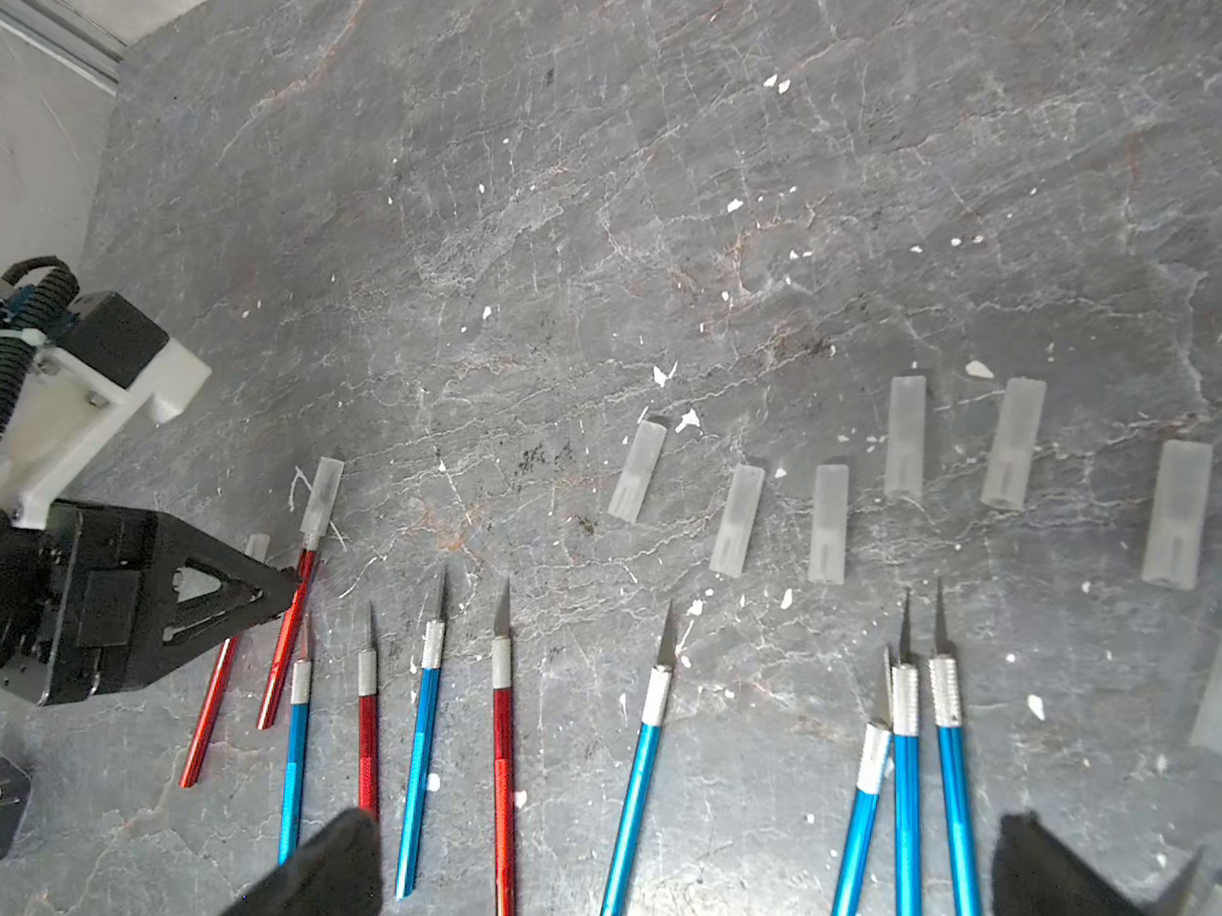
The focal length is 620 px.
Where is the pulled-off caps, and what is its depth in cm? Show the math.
Pixel: (827, 524)
Endpoints: (825, 583), (832, 463)
Span in pixels = √((832 - 825)² + (583 - 463)²) = 120 px
True span ≈ 4.1 cm
Distance from the camera = focal length · true span / span in pixels = 620 · 4.1 / 120 = 21.2 cm
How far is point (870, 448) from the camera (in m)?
0.23
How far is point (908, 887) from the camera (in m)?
0.20
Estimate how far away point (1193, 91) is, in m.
0.20
